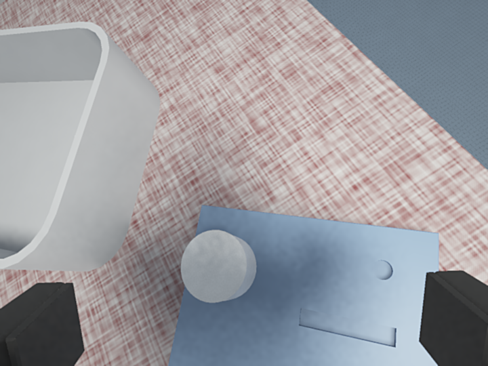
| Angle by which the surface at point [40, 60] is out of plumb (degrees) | 0 |
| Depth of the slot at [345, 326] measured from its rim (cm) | 0.4 |
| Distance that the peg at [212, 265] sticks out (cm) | 2.7 |
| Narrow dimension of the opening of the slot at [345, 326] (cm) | 1.1 |
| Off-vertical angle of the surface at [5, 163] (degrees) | 90 |
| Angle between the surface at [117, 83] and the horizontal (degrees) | 90 |
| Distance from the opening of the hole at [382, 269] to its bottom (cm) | 0.4 |
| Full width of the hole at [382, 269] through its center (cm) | 1.2 |
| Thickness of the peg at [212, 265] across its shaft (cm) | 4.6 |
